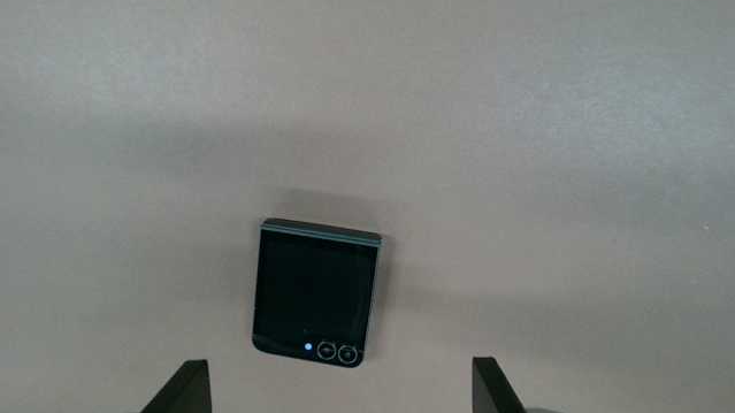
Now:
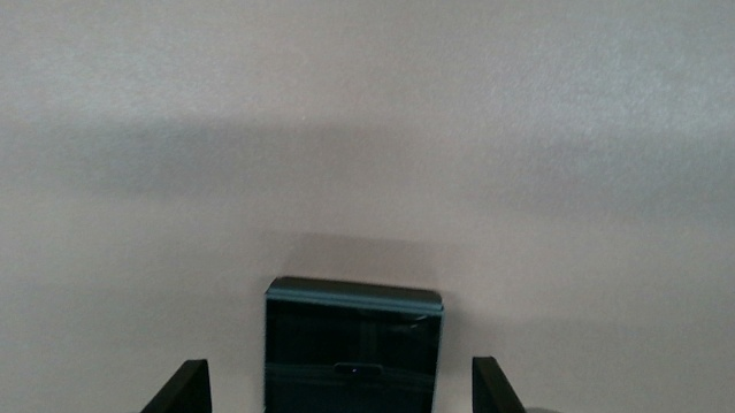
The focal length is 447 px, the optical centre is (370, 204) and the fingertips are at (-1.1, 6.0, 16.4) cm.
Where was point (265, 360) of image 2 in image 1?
[257, 273]
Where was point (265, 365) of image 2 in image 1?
[257, 276]
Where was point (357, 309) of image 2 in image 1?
[323, 240]
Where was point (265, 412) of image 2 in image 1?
[254, 311]
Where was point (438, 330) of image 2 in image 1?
[375, 258]
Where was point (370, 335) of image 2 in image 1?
[331, 259]
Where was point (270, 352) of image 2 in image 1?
[261, 268]
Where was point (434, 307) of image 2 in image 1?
[375, 242]
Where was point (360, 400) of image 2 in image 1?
[321, 305]
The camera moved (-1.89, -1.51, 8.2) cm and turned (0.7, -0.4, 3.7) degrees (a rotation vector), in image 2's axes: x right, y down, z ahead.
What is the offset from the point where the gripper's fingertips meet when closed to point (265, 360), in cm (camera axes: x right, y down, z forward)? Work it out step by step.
Match in image 1: (257, 273)
Lens distortion: small
Without the rotation = (257, 273) rotated by (-0.7, 0.4, -3.7) degrees = (265, 286)
Disparity in y = 286 - 360 = -74 px
Pixels from centre = 286 - 204 = 82 px
Depth = (focal length * move down - pixels from centre * move ahead) / disparity = (447 * (-1.51) - 82 * 8.2) / (-74) = (-674.97 - 672.4) / (-74) = -1347.37 / (-74) = 18.2 cm
Right of the camera = (x - centre x) * depth / focal length = (265 - 370) * 18.2 / 447 = -4.3 cm
Down from the camera = (y - centre y) * depth / focal length = (360 - 204) * 18.2 / 447 = 6.4 cm
Offset = (right, down, depth) - fingertips = (-4.3, 6.4, 18.2) - (-1.1, 6.0, 16.4) = (-3.2, 0.4, 1.8) cm
Between the fingers? no
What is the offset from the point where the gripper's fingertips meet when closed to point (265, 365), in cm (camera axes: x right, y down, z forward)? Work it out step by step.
Match in image 1: (257, 276)
Lens distortion: small
Without the rotation = (257, 276) rotated by (-0.7, 0.4, -3.7) degrees = (265, 289)
Disparity in y = 289 - 365 = -76 px
Pixels from centre = 289 - 204 = 85 px
Depth = (focal length * move down - pixels from centre * move ahead) / disparity = (447 * (-1.51) - 85 * 8.2) / (-76) = (-674.97 - 697) / (-76) = -1371.97 / (-76) = 18.1 cm
Right of the camera = (x - centre x) * depth / focal length = (265 - 370) * 18.1 / 447 = -4.3 cm
Down from the camera = (y - centre y) * depth / focal length = (365 - 204) * 18.1 / 447 = 6.5 cm
Offset = (right, down, depth) - fingertips = (-4.3, 6.5, 18.1) - (-1.1, 6.0, 16.4) = (-3.2, 0.5, 1.7) cm
Between the fingers? no
